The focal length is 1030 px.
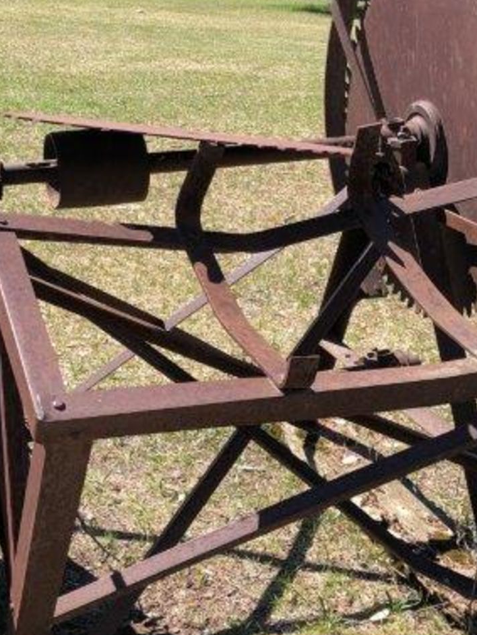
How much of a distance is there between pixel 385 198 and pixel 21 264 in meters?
1.01

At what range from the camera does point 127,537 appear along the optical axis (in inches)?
125

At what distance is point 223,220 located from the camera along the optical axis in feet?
21.3

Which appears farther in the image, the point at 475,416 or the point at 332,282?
the point at 332,282

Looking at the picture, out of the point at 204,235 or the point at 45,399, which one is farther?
the point at 204,235

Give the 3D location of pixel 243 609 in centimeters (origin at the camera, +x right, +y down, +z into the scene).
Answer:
(1, 82, 289)

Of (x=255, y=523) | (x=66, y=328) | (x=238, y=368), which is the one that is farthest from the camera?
(x=66, y=328)

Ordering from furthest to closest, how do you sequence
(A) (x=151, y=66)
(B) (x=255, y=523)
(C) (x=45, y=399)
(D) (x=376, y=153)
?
(A) (x=151, y=66)
(D) (x=376, y=153)
(B) (x=255, y=523)
(C) (x=45, y=399)

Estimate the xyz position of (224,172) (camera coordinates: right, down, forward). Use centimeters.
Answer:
(-11, -109, 772)

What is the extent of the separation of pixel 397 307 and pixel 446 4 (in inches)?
103

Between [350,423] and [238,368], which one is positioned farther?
[350,423]

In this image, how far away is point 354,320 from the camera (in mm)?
5002

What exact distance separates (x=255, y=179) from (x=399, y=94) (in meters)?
4.56

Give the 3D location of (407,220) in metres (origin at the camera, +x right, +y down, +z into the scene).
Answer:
(0.44, -0.25, 2.67)

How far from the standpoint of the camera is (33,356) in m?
1.72

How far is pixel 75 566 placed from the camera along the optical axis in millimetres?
3021

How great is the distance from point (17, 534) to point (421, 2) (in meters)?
1.76

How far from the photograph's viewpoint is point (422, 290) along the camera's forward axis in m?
2.25

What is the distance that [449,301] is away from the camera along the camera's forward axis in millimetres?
2820

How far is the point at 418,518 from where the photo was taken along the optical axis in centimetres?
314

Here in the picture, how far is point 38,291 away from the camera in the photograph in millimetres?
2600

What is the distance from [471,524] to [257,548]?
29.1 inches

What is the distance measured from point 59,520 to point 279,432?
212cm
